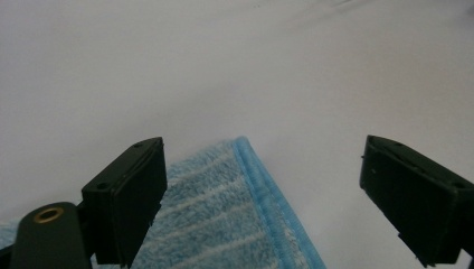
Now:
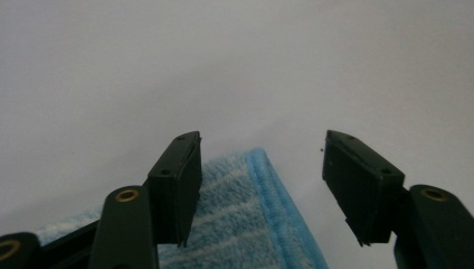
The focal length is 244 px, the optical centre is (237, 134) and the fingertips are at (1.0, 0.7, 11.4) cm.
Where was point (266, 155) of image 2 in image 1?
[249, 143]
